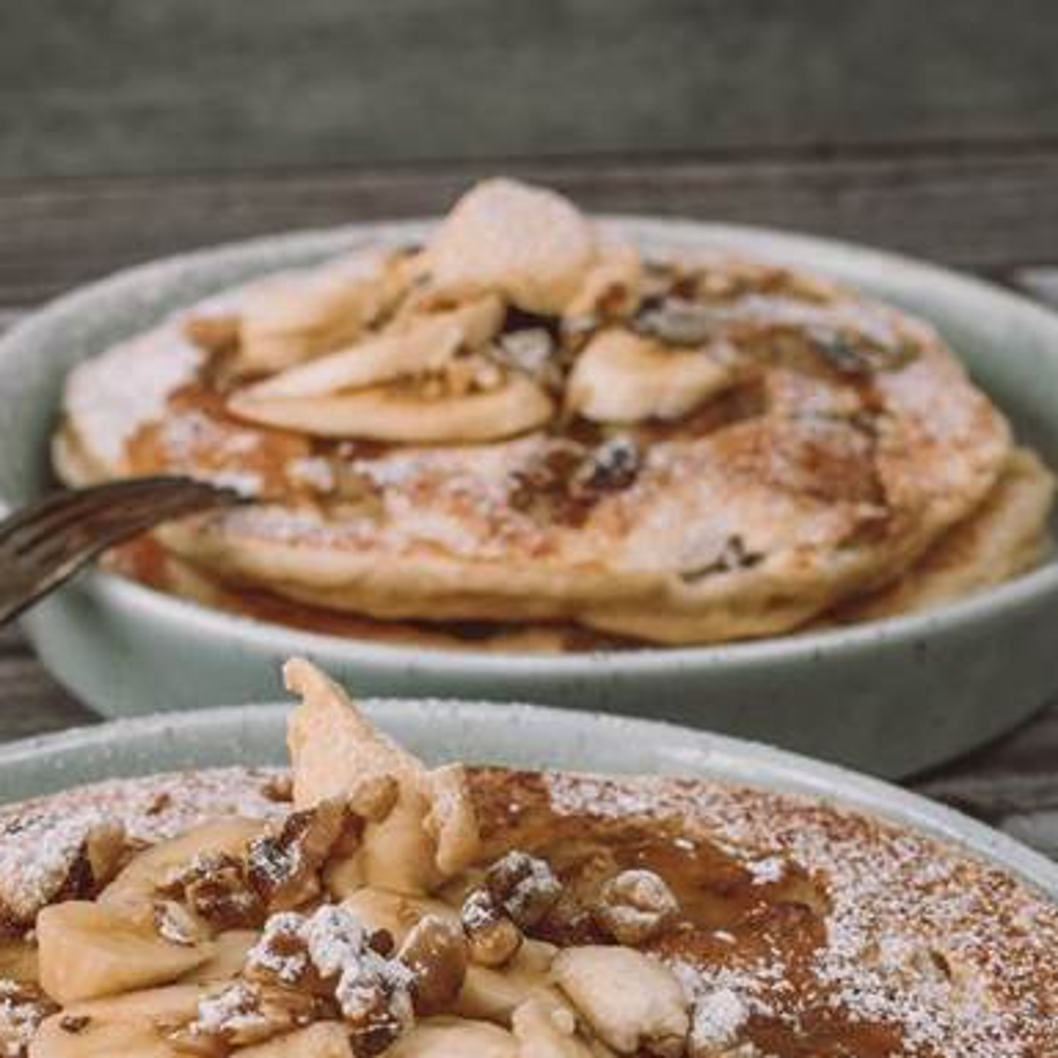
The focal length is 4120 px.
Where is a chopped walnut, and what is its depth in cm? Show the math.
Location: (337, 973)
Edges: (268, 924), (409, 1023)
Apparent size = √((409 − 268)² + (1023 − 924)²) = 172 px
Physical size ≈ 2.1 cm
Depth = focal length × physical size / apparent size = 4120 × 2.1 / 172 = 50.3 cm
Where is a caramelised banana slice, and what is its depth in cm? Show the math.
Location: (409, 411)
Edges: (230, 411), (552, 409)
Apparent size = √((552 − 230)² + (411 − 409)²) = 322 px
Physical size ≈ 5.3 cm
Depth = focal length × physical size / apparent size = 4120 × 5.3 / 322 = 67.8 cm
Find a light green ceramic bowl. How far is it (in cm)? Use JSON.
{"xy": [690, 684], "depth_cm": 63.4}
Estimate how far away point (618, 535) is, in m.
0.66
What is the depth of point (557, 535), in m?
0.66
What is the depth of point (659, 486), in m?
0.67
